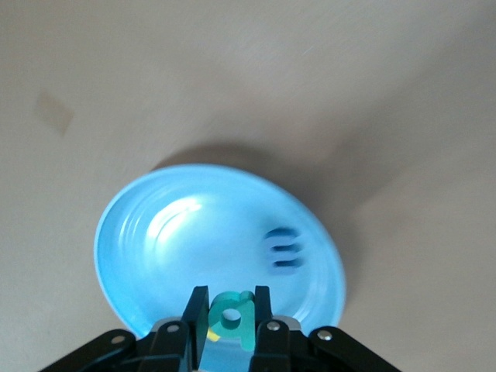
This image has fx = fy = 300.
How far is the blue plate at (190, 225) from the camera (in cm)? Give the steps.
Actual size ≈ 18.6 cm
Edges: (94, 252), (335, 247)
Size in the image = √((335 − 94)² + (252 − 247)²) = 241 px
Distance from the camera = focal length × actual size ÷ size in the image = 300 × 18.6 ÷ 241 = 23.2 cm
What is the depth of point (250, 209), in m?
0.220
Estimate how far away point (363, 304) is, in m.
0.242
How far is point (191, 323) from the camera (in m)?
0.125
